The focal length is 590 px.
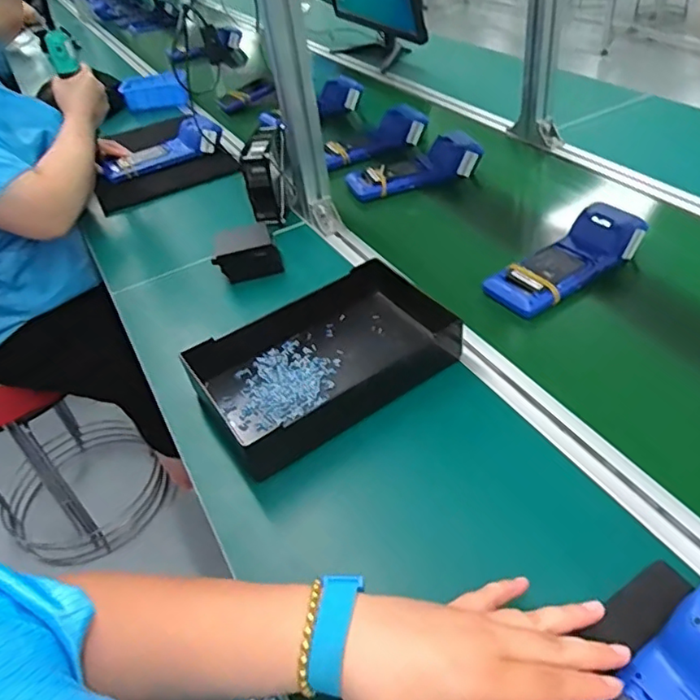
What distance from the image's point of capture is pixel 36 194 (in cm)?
85.2

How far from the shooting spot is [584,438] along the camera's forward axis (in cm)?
55.1

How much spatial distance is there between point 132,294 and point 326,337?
0.973 feet

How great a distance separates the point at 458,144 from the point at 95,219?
1.960ft

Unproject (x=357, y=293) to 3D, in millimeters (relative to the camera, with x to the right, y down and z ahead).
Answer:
(10, -70, 702)

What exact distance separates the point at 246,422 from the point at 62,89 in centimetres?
70.6

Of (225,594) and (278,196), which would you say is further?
(278,196)

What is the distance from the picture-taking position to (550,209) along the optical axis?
3.741ft

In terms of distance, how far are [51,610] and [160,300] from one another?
0.50m

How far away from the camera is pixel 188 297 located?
0.80m

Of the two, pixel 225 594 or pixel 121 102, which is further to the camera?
pixel 121 102

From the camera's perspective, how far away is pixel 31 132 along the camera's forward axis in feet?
3.17

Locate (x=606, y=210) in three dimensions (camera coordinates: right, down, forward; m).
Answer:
(0.336, -0.183, 0.740)

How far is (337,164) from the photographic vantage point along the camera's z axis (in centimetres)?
102.9

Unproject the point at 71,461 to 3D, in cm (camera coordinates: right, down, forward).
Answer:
(-70.8, 28.2, 155.9)

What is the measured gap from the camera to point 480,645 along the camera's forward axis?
1.141 ft

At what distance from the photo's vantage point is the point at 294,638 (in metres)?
0.36

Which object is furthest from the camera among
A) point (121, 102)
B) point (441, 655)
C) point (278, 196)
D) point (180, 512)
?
point (180, 512)

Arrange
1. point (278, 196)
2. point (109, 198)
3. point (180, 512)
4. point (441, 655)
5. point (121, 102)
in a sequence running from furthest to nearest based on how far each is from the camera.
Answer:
point (180, 512), point (121, 102), point (109, 198), point (278, 196), point (441, 655)

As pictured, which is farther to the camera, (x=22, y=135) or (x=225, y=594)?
(x=22, y=135)

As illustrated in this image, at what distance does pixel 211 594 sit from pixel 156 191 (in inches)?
32.10

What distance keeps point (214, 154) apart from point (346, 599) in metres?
0.93

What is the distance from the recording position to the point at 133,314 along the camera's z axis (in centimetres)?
78.6
